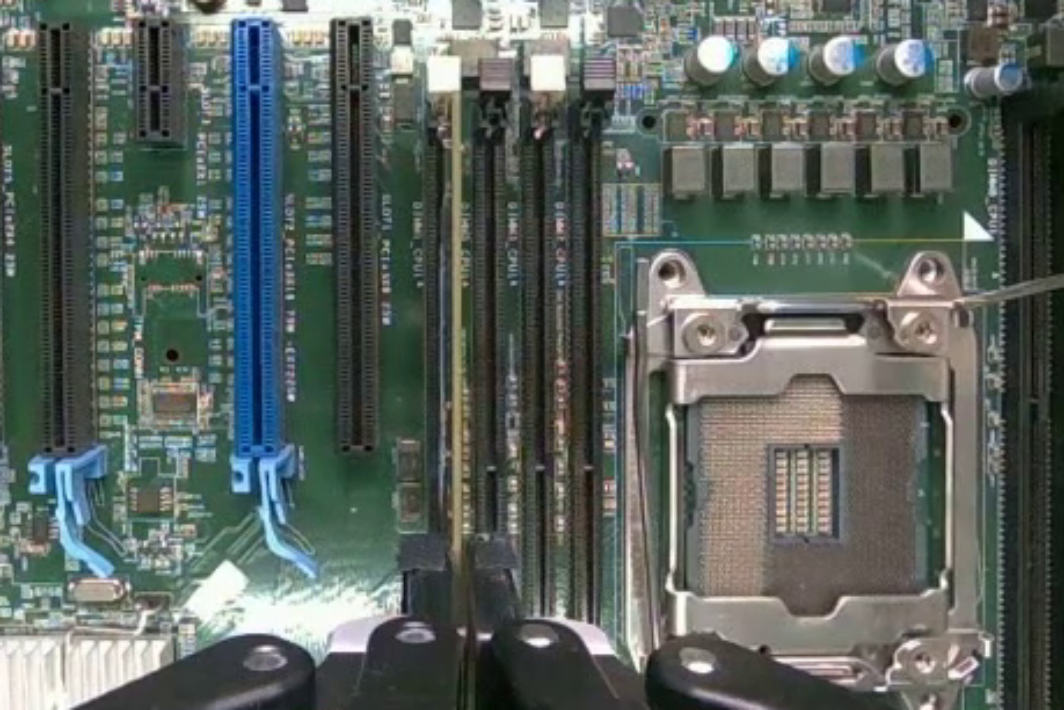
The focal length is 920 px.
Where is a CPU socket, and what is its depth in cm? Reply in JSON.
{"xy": [805, 425], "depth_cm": 19.3}
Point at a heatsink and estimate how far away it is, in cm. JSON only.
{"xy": [17, 683], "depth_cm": 18.8}
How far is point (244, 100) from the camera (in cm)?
18.8
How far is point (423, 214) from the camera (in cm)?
19.5
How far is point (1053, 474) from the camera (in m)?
0.195
